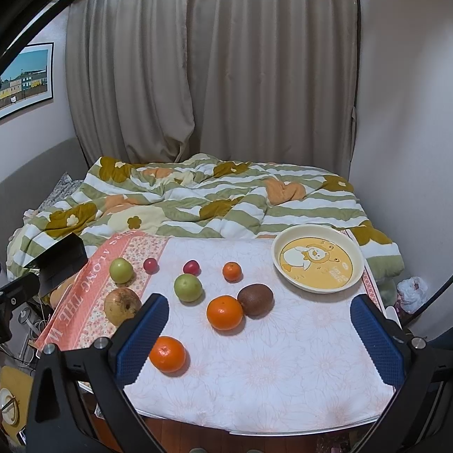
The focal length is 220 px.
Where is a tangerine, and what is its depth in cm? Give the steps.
Location: (225, 312)
Opposite edges: (206, 312), (243, 312)
Size in the image = 243 - 206 = 37 px
True size ≈ 5.7 cm
Depth = focal length · true size / size in the image = 220 · 5.7 / 37 = 33.9 cm
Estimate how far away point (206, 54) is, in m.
1.017
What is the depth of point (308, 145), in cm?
146.5
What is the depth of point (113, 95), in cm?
104.5
